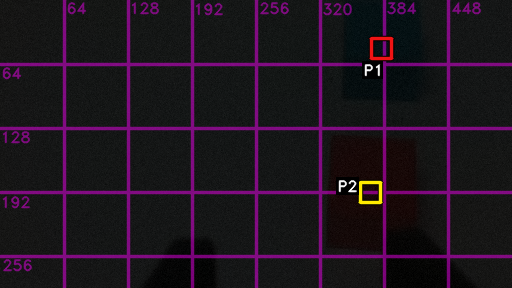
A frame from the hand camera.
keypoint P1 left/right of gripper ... right
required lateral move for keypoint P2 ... right
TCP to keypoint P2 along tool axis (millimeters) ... 198
